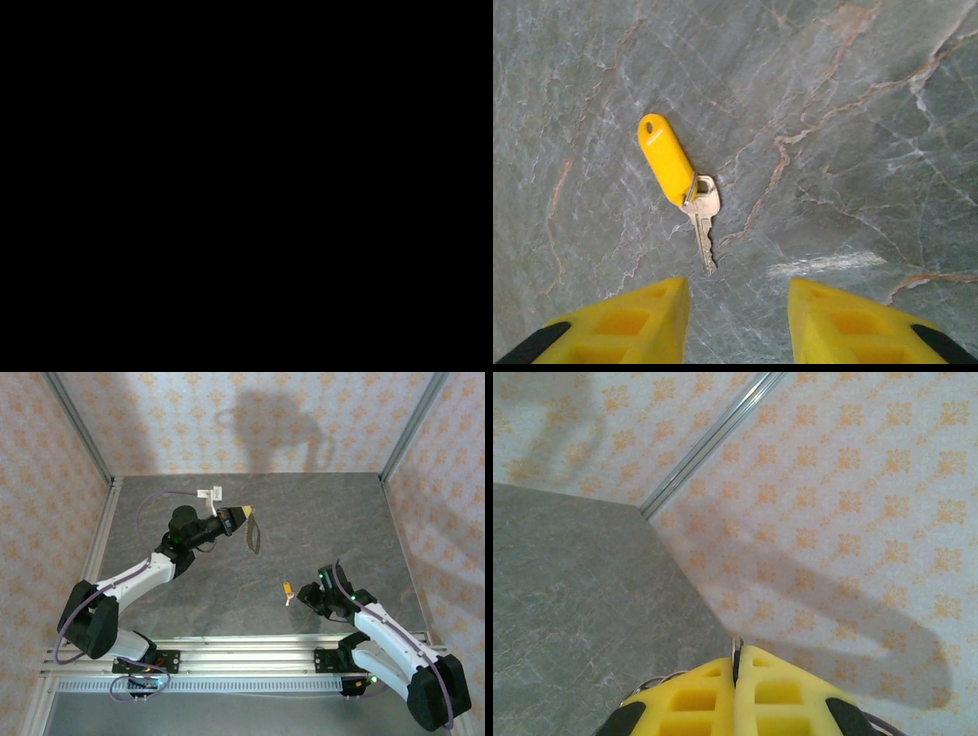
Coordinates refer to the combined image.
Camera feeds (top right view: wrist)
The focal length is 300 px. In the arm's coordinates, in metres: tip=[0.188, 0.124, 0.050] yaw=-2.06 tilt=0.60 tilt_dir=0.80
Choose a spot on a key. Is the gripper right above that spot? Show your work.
Key: pixel (703, 218)
Where the gripper would land: (786, 244)
Error right in the image ≈ -0.043 m
Error up in the image ≈ 0.002 m
Image right, in the arm's axes = (cos(yaw), sin(yaw)) = (cos(-2.06), sin(-2.06)) = (-0.470, -0.883)
Image up, in the arm's axes = (-sin(yaw), cos(yaw)) = (0.883, -0.470)
Move = error right * image right + error up * image up = -0.043 * (-0.470, -0.883) + 0.002 * (0.883, -0.470) = (0.022, 0.037) m
Target = tip + move = (0.188, 0.124) + (0.022, 0.037) = (0.210, 0.161) m
Length of the move = sqrt(0.022^2 + 0.037^2) = 0.043 m
Lined up (within 0.02 m)? 0.043 >= 0.02, so no
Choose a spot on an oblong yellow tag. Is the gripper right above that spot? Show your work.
Oblong yellow tag: pixel (665, 159)
Where the gripper would land: (786, 244)
Error right in the image ≈ -0.062 m
Error up in the image ≈ 0.029 m
Image right, in the arm's axes = (cos(yaw), sin(yaw)) = (cos(-2.06), sin(-2.06)) = (-0.470, -0.883)
Image up, in the arm's axes = (-sin(yaw), cos(yaw)) = (0.883, -0.470)
Move = error right * image right + error up * image up = -0.062 * (-0.470, -0.883) + 0.029 * (0.883, -0.470) = (0.055, 0.041) m
Target = tip + move = (0.188, 0.124) + (0.055, 0.041) = (0.243, 0.165) m
Length of the move = sqrt(0.055^2 + 0.041^2) = 0.069 m
Lined up (within 0.02 m)? 0.069 >= 0.02, so no
